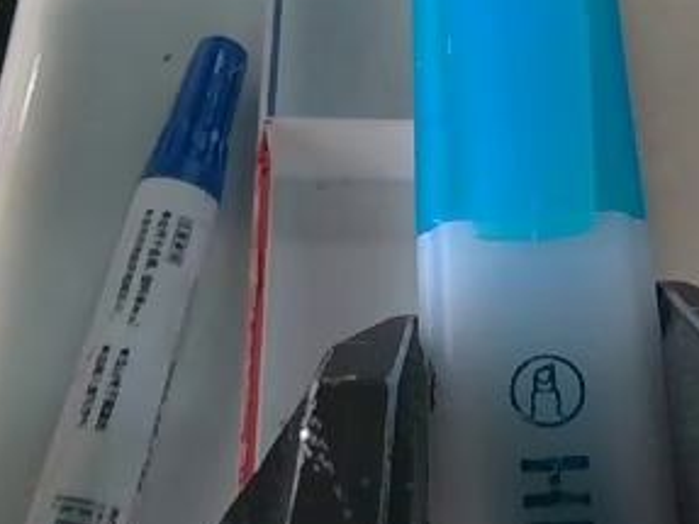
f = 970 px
depth offset the thin red pen at pixel column 256, row 313 relative to the blue-capped highlighter at pixel column 512, row 313 - 2.1in
deeper object, the blue-capped marker at pixel column 125, row 486 vs pixel column 658, row 308 - The blue-capped marker at pixel column 125, row 486
which nearer pixel column 288, row 471 or pixel column 466, row 371 - Pixel column 288, row 471
depth to pixel column 81, row 349 - 6.0in
